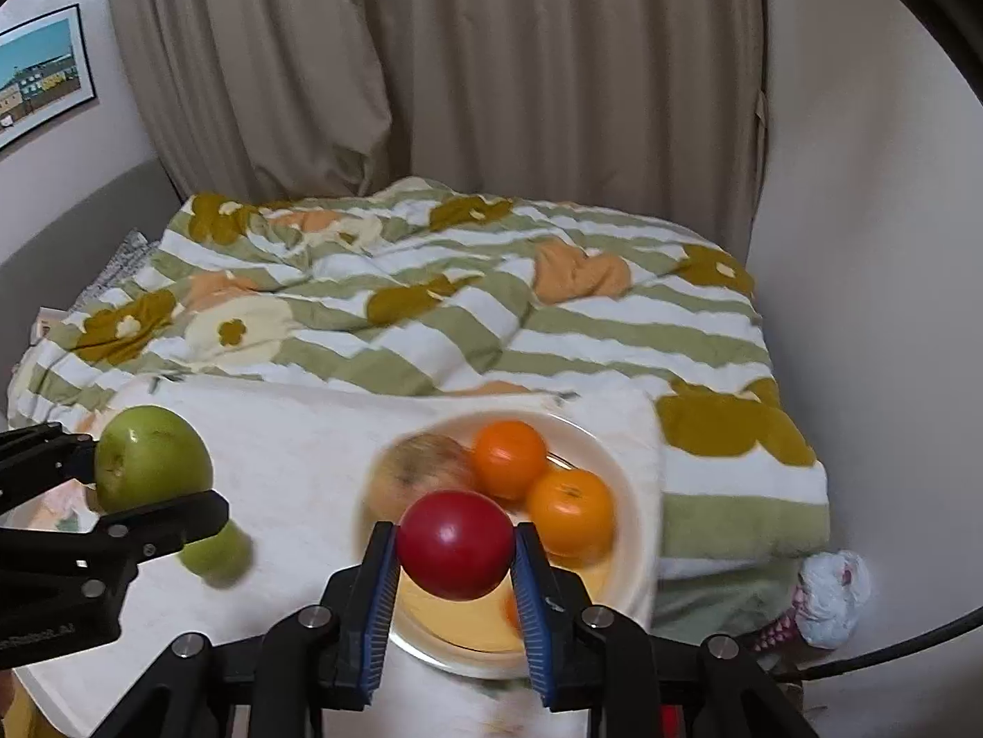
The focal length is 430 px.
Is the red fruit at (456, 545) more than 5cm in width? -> no
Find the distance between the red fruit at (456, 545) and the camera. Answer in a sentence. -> It's about 10.4cm away.
